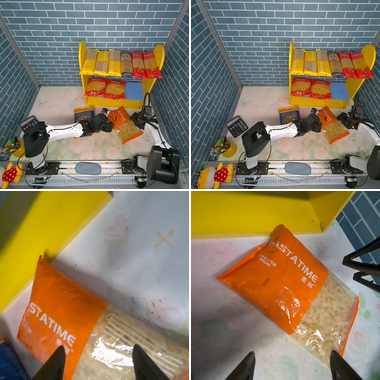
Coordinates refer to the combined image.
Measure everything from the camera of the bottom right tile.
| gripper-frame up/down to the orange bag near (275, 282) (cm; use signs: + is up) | +2 |
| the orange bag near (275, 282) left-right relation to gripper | left |
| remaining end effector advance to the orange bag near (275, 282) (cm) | 11 |
